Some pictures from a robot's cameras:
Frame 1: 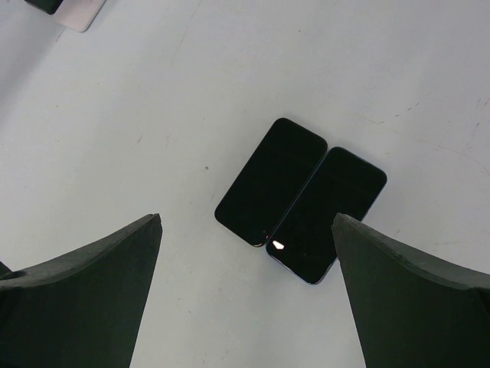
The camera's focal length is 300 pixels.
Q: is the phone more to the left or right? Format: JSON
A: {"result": "right"}
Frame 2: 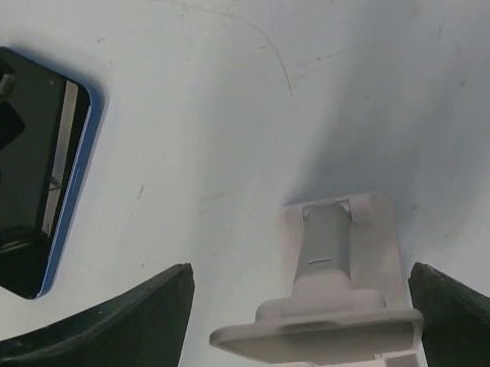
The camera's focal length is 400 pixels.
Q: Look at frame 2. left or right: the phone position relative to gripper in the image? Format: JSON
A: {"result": "left"}
